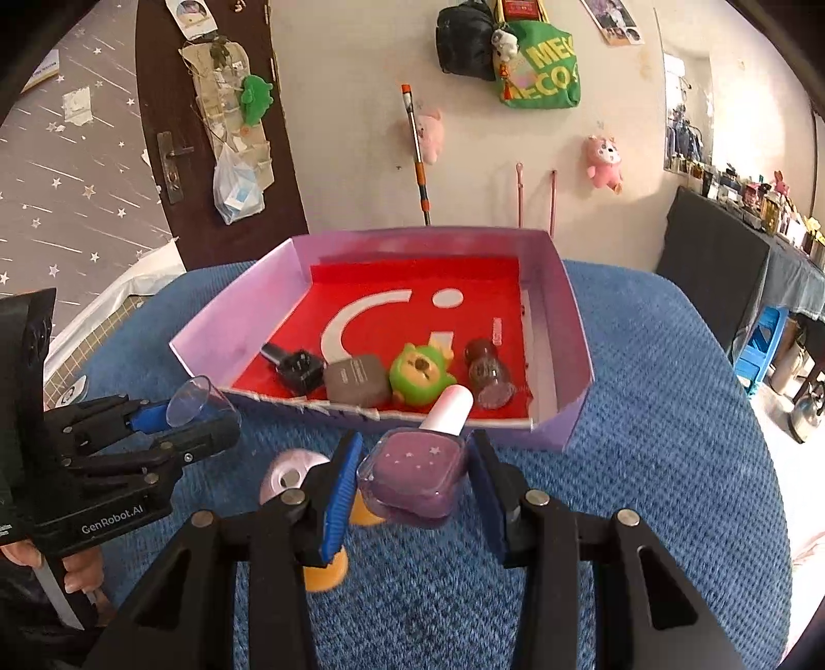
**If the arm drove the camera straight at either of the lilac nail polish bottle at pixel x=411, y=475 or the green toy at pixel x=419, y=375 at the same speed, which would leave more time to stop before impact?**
The green toy.

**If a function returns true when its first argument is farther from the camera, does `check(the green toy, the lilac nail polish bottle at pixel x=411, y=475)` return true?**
Yes.

